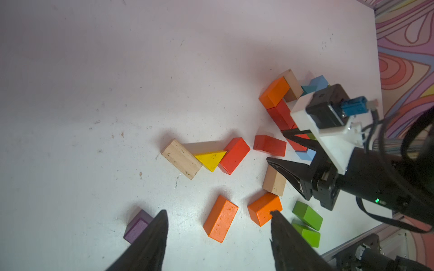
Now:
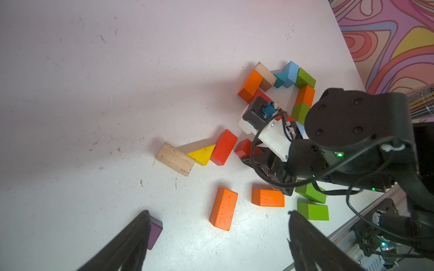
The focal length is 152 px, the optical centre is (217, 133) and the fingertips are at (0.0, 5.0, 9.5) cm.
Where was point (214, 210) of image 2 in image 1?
[211, 219]
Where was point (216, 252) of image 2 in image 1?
[204, 258]
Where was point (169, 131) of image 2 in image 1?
[179, 125]
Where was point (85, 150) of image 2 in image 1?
[85, 128]
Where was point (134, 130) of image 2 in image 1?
[142, 116]
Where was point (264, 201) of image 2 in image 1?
[262, 219]
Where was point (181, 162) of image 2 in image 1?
[187, 164]
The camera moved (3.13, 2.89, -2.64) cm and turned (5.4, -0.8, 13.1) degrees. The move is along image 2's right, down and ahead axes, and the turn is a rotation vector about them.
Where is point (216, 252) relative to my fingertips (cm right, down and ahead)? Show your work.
In image 1: (204, 258)
Lens distortion: small
With the camera's turn undone = (204, 258) rotated by (-5.4, 0.8, -13.1) degrees = (238, 283)
Parallax in y = 283 - 252 = 31 px
Pixels from centre = 283 - 133 = 150 px
Depth = (focal length * move down - pixels from centre * move ahead) / parallax = (152 * 2.89 - 150 * (-2.64)) / 31 = (439.28 - (-396)) / 31 = 835.28 / 31 = 26.9 cm
Right of the camera ~ -0.1 cm
Down from the camera ~ 19.8 cm
From the fingertips = (right, down, depth) - fingertips = (-0.1, 19.8, 26.9) - (0.0, 5.0, 9.5) = (-0.1, 14.8, 17.4) cm
Between the fingers? no
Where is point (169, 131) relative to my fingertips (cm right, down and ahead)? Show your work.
In image 1: (179, 125)
Lens distortion: small
With the camera's turn undone = (179, 125) rotated by (-5.4, 0.8, -13.1) degrees = (182, 148)
Parallax in y = 148 - 131 = 17 px
Pixels from centre = 148 - 133 = 15 px
Depth = (focal length * move down - pixels from centre * move ahead) / parallax = (152 * 2.89 - 15 * (-2.64)) / 17 = (439.28 - (-39.6)) / 17 = 478.88 / 17 = 28.2 cm
Right of the camera ~ -8.9 cm
Down from the camera ~ -0.2 cm
From the fingertips = (right, down, depth) - fingertips = (-8.9, -0.2, 28.2) - (0.0, 5.0, 9.5) = (-8.9, -5.2, 18.7) cm
Between the fingers? no
